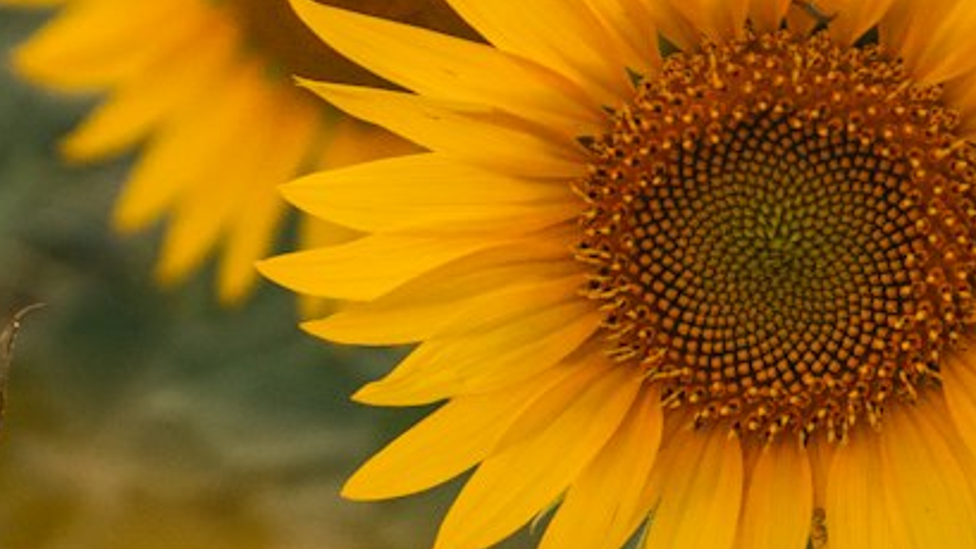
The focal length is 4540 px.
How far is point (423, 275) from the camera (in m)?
0.792
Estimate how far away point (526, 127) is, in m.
0.783
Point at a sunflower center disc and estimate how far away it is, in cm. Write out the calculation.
Location: (786, 232)
Edge pixels: (592, 144), (972, 325)
Apparent size = √((972 - 592)² + (325 - 144)²) = 421 px
Physical size ≈ 7.4 cm
Depth = focal length × physical size / apparent size = 4540 × 7.4 / 421 = 79.8 cm
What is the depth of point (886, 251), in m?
0.796
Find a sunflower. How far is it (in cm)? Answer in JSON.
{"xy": [791, 225], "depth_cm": 79.2}
